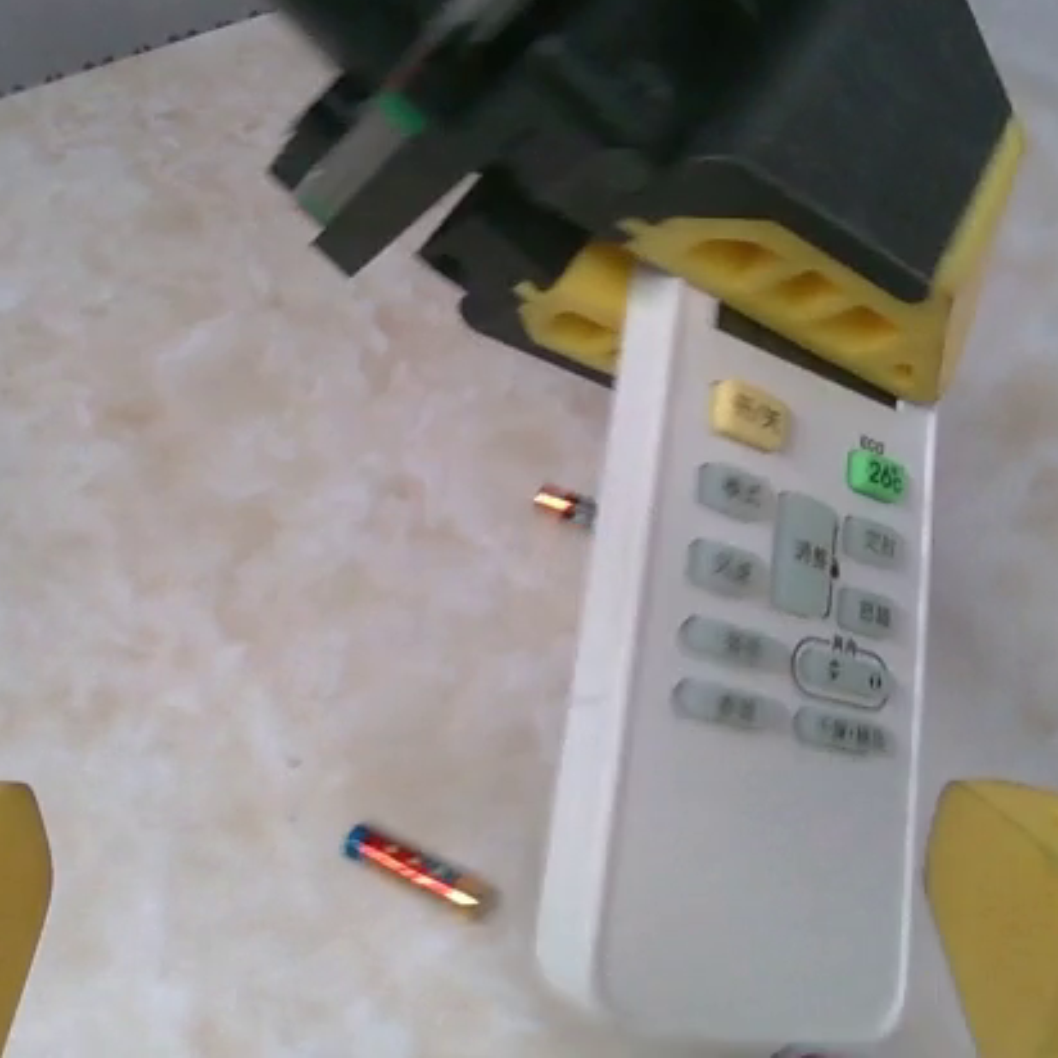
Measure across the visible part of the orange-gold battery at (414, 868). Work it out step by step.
Real size ≈ 4.5 cm
Opposite edges: (346, 835), (489, 905)
Apparent size = √((489 − 346)² + (905 − 835)²) = 159 px
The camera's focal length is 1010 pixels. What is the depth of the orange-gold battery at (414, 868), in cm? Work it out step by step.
Distance from the camera = focal length × real size / apparent size = 1010 × 4.5 / 159 = 28.6 cm
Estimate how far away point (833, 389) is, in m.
0.15
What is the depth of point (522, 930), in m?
0.28
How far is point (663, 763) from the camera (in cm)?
12.2
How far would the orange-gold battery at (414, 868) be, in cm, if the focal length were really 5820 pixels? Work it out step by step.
Distance from the camera = focal length × real size / apparent size = 5820 × 4.5 / 159 = 164.7 cm
